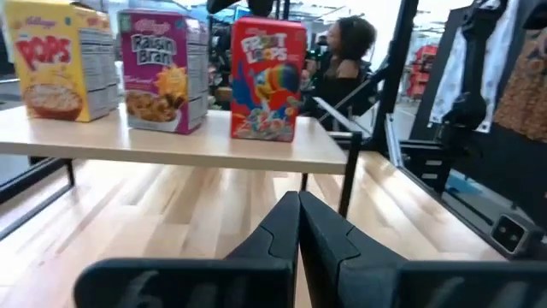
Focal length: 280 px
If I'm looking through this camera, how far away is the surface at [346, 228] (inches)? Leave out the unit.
3
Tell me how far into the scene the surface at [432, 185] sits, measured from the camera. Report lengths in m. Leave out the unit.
0.84
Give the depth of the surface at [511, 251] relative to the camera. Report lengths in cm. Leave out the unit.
39
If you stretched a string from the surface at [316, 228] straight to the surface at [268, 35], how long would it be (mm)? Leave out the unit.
249
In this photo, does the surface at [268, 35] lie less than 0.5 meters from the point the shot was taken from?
Yes
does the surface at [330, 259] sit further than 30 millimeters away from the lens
Yes
